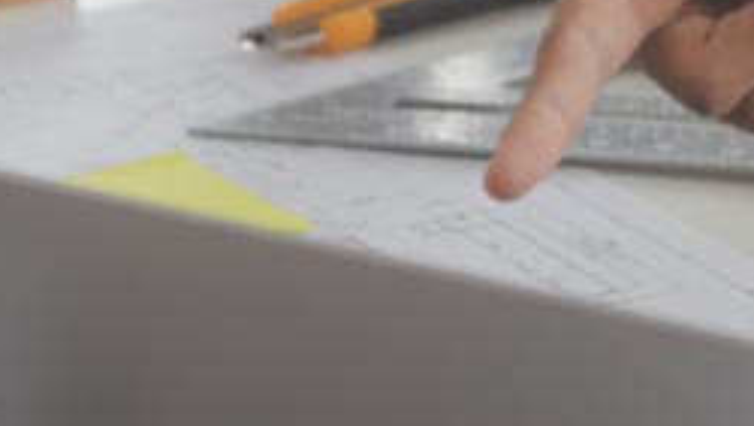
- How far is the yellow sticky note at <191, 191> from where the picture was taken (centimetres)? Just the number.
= 125
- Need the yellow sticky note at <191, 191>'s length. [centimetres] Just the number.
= 7
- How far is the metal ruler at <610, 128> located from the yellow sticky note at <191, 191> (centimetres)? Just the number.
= 14
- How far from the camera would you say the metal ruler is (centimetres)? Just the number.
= 131
